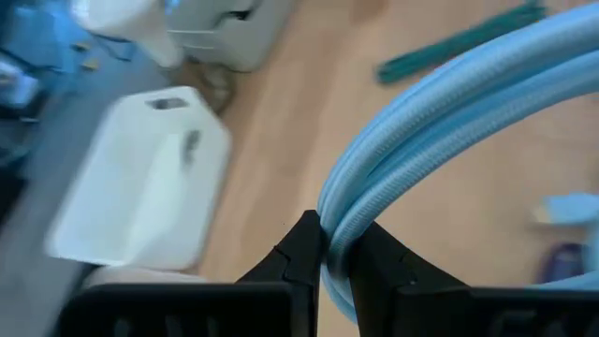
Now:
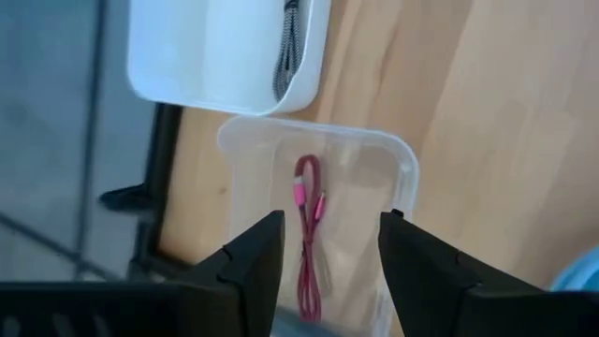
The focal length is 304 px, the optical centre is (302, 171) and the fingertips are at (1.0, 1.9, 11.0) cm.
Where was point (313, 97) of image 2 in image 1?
[194, 259]
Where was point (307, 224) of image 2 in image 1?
out of view
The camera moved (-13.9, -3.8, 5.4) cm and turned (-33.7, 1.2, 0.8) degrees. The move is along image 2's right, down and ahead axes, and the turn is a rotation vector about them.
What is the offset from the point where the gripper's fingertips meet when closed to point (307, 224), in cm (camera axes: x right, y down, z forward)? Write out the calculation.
Same point in image 1: out of view, so can't triangulate
Depth: about 28.4 cm
Right of the camera = (x - centre x) * depth / focal length = (307 - 302) * 28.4 / 304 = 0.5 cm
Down from the camera = (y - centre y) * depth / focal length = (224 - 171) * 28.4 / 304 = 5.0 cm
Offset = (right, down, depth) - fingertips = (0.5, 5.0, 28.4) - (1.0, 1.9, 11.0) = (-0.5, 3.1, 17.4) cm
Between the fingers? no
